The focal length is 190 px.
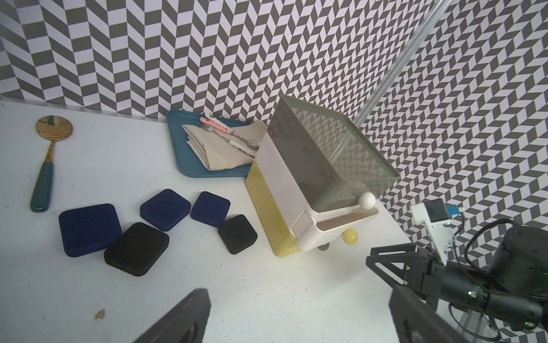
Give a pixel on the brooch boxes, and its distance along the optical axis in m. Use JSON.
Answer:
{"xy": [165, 209], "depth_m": 0.330}

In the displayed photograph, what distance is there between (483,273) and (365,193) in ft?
0.62

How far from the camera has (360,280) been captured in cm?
45.5

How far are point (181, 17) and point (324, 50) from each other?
1.167 feet

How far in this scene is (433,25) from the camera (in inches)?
24.49

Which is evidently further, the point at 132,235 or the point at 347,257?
the point at 347,257

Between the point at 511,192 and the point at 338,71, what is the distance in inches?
23.16

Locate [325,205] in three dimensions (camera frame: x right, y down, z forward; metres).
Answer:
(0.053, 0.029, 0.288)

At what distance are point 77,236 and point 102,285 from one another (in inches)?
2.76

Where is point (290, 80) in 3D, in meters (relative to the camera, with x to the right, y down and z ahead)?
(0.003, -0.284, 0.559)

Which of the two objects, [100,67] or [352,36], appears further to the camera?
[352,36]

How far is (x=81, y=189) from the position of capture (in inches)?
11.98

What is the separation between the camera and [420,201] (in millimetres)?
704

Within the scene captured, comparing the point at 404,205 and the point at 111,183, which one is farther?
the point at 404,205

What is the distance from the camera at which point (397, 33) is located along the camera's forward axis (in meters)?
0.61

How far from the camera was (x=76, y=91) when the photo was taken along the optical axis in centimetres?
36.8

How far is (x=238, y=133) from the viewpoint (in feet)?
1.77

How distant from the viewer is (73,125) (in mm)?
367
